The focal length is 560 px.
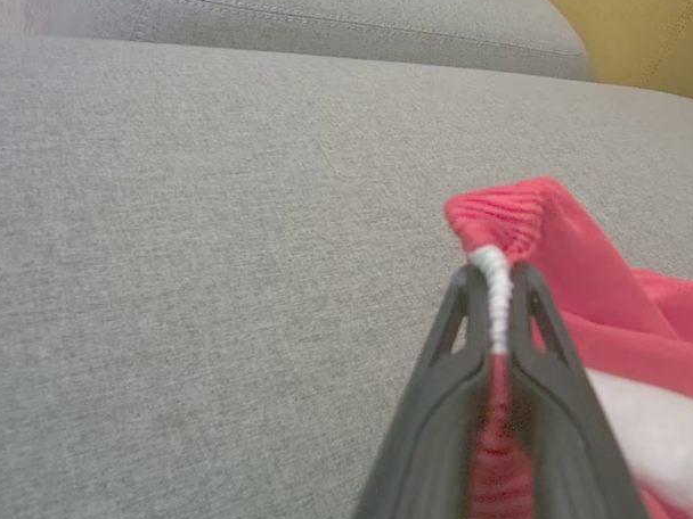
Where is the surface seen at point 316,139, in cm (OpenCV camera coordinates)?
(-1.4, -6.0, 29.0)

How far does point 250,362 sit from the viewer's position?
195 millimetres

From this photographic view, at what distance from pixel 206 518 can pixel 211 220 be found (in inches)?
4.39

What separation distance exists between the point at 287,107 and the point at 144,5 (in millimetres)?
244

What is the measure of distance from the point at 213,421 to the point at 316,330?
4.5cm

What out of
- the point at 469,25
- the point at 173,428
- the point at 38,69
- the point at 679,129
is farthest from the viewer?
the point at 469,25

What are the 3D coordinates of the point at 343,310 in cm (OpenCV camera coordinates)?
(0.0, 1.9, 21.6)

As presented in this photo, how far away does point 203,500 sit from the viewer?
0.17 meters

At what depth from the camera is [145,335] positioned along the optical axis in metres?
0.20

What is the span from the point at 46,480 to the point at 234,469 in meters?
0.04

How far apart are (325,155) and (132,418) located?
150 millimetres

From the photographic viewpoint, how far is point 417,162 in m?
0.29

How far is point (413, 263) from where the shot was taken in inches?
9.43

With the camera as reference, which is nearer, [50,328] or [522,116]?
[50,328]

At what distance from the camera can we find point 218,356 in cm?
19.4

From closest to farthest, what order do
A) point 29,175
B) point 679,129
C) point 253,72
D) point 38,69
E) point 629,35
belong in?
1. point 29,175
2. point 38,69
3. point 253,72
4. point 679,129
5. point 629,35

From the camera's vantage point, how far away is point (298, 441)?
0.18 meters

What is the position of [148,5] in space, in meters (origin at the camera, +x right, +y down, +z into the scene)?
(-0.153, -0.202, 0.480)

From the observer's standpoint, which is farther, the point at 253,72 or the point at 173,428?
the point at 253,72

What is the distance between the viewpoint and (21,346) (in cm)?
18.5

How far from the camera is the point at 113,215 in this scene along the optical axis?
0.23m

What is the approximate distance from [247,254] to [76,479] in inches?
3.58

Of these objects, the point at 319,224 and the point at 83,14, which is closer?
the point at 319,224
